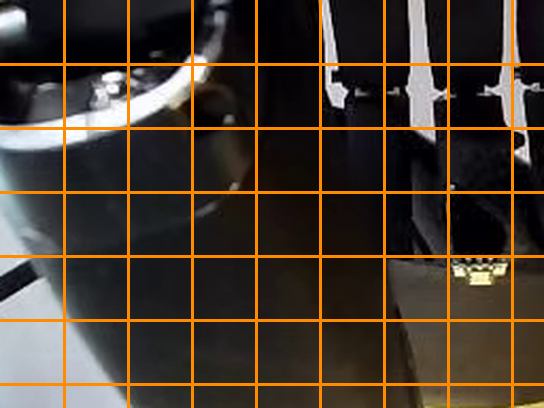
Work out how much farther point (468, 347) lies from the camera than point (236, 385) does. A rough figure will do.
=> 5 cm.
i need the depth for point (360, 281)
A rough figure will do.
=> 7 cm.
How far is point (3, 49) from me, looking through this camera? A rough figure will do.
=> 6 cm.
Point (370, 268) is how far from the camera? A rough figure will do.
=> 7 cm.
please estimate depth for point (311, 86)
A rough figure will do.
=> 6 cm.
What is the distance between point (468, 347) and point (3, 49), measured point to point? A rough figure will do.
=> 10 cm.
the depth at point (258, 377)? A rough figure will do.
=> 7 cm.
